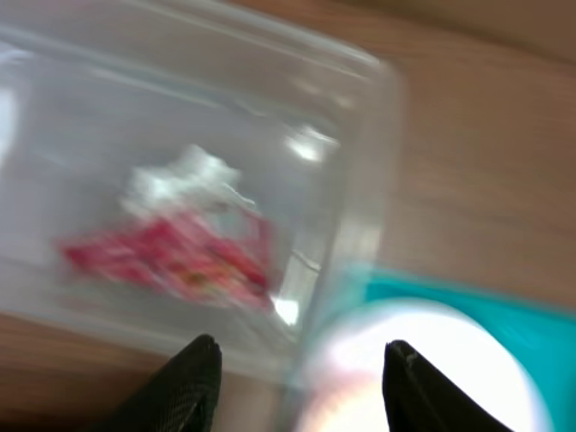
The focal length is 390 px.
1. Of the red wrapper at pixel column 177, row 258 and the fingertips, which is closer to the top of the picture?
the red wrapper at pixel column 177, row 258
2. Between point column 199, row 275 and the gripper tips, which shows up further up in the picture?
point column 199, row 275
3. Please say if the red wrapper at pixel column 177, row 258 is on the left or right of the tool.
left
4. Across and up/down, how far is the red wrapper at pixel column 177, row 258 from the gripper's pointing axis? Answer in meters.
0.093 meters to the left / 0.082 meters down
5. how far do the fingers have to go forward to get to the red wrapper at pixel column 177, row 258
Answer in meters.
approximately 0.174 meters
